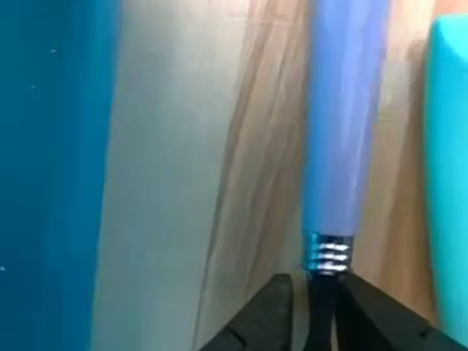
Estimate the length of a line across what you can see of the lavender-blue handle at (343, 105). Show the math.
Physical size ≈ 1.5 cm
Edge pixels: (308, 103), (375, 108)
Size in pixels = sqrt((375 - 308)^2 + (108 - 103)^2) = 67 px
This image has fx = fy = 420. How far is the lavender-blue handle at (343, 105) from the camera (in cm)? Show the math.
Distance from the camera = focal length * physical size / size in pixels = 420 * 1.5 / 67 = 9.4 cm
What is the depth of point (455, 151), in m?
0.093
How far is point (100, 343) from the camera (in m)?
0.115
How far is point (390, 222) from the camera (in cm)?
10.6
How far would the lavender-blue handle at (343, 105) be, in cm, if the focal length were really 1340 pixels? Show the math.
Distance from the camera = focal length * physical size / size in pixels = 1340 * 1.5 / 67 = 30.0 cm
